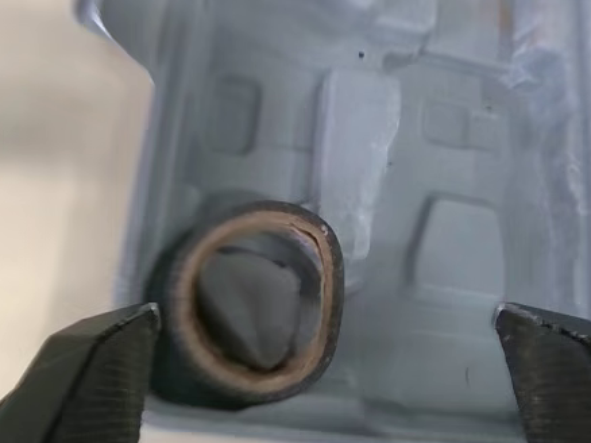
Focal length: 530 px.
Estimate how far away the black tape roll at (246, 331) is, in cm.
12.1
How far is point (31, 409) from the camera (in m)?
0.06
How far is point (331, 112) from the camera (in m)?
0.14
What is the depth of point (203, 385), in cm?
11.4
